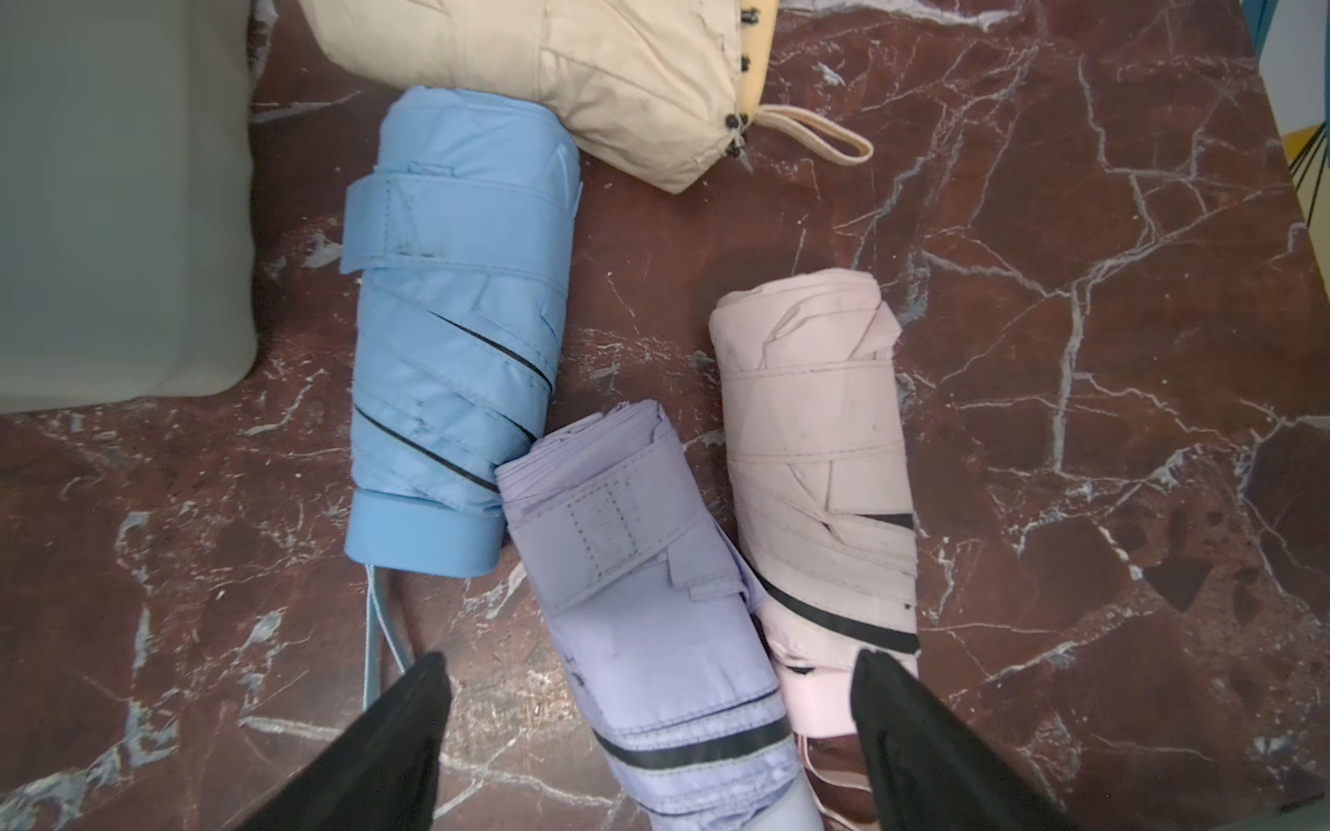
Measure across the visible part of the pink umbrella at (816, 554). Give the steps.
Actual span ≈ 6.0 cm
Edge pixels: (749, 564), (915, 541)
Apparent span = √((915 − 749)² + (564 − 541)²) = 168 px
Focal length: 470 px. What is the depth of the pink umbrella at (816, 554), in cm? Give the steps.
Depth = focal length × actual span ÷ apparent span = 470 × 6.0 ÷ 168 = 16.8 cm
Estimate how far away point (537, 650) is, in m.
0.19
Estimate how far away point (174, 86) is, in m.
0.15
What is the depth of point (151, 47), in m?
0.14
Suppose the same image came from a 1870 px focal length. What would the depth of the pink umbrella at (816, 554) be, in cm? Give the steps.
Depth = focal length × actual span ÷ apparent span = 1870 × 6.0 ÷ 168 = 66.8 cm
